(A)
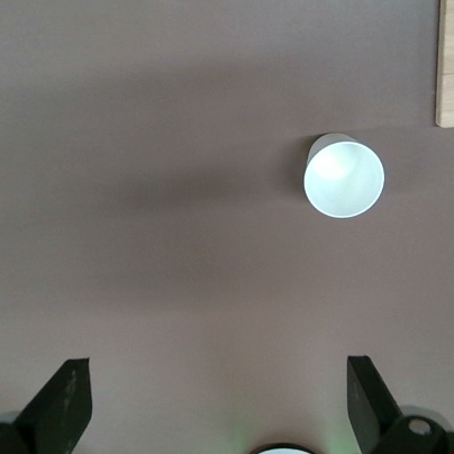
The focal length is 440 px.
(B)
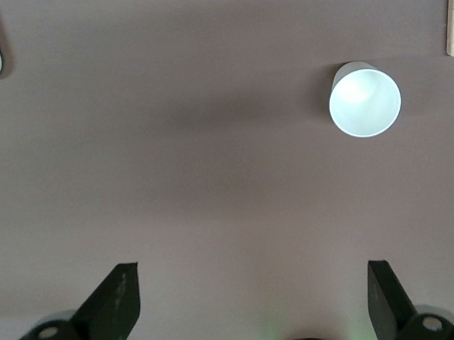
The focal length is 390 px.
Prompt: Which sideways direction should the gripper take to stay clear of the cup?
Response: left

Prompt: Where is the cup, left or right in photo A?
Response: right

